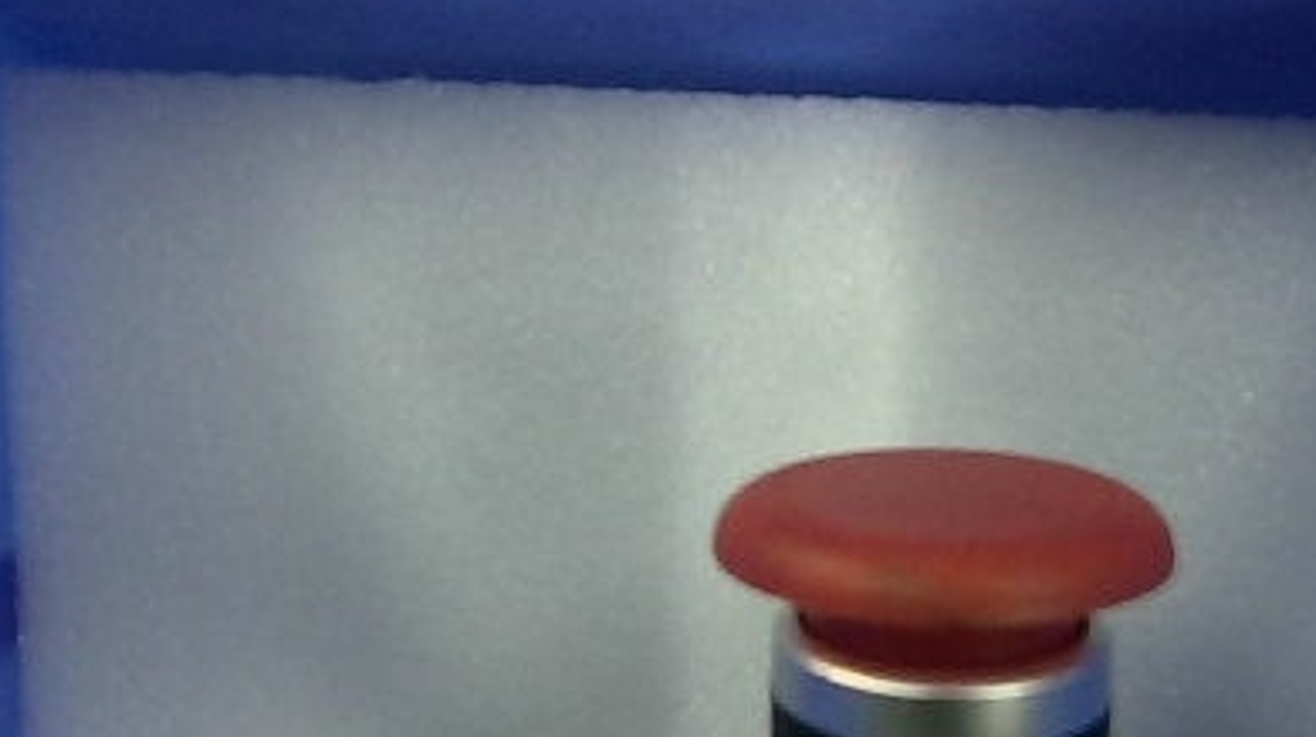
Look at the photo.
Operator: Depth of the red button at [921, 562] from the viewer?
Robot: ~12.7 cm.
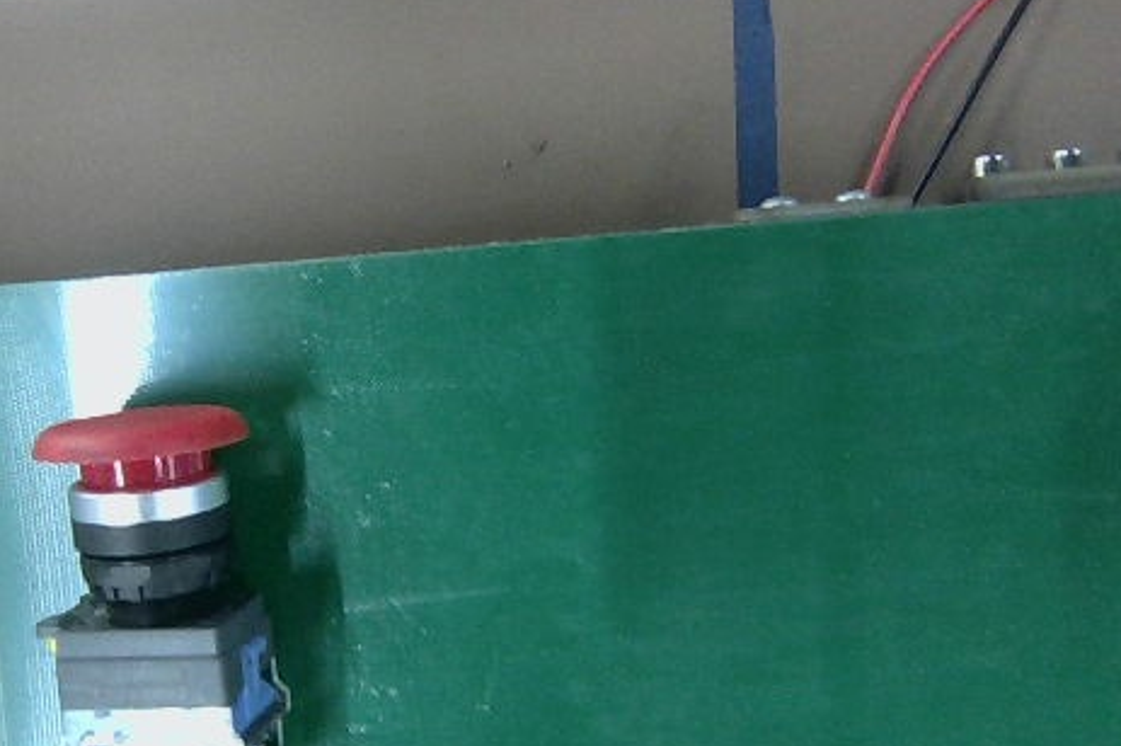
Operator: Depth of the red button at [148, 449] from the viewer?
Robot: ~21.3 cm.
